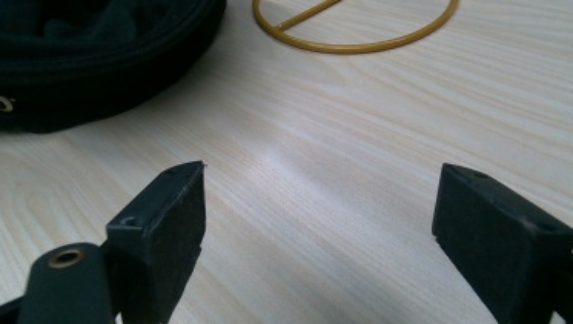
depth of the cap at (x=85, y=40)
I need it in cm. No need to be exact. -> 19
Now determine: the surface at (x=355, y=257) or the surface at (x=380, y=25), which is farther from the camera? -> surface at (x=380, y=25)
am i right that the surface at (x=96, y=160) is further from camera than the surface at (x=453, y=267)
True or false? -> True.
How much distance separates the camera from the surface at (x=89, y=83), in cm? No need to be exact. -> 19
